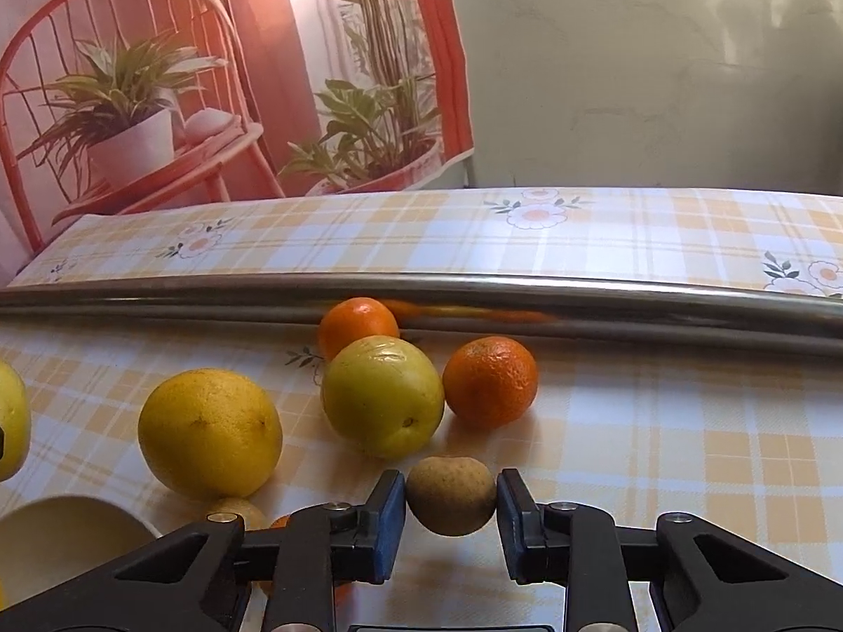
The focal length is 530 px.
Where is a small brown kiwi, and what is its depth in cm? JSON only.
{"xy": [452, 495], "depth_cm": 13.7}
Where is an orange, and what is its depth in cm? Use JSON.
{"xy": [491, 381], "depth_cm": 19.4}
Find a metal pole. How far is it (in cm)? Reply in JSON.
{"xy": [616, 306], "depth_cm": 21.7}
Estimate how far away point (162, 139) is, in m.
0.660
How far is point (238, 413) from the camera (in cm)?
17.9
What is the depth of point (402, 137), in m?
0.996
